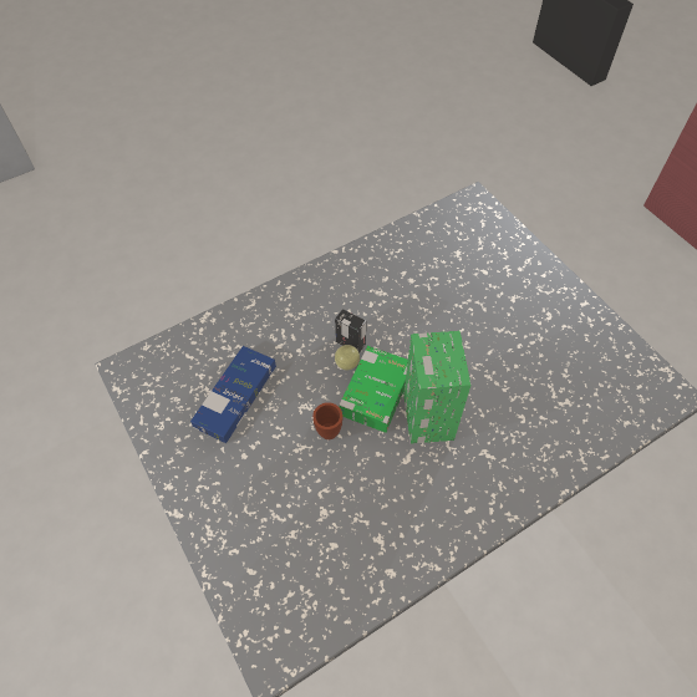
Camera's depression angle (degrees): 57 deg
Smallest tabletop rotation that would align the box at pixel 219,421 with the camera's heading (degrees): 28 deg
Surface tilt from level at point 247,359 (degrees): 0 deg
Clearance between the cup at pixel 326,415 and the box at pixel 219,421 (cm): 11.6 centimetres
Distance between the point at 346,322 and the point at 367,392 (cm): 12.2 centimetres
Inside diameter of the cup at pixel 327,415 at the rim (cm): 3.7 centimetres
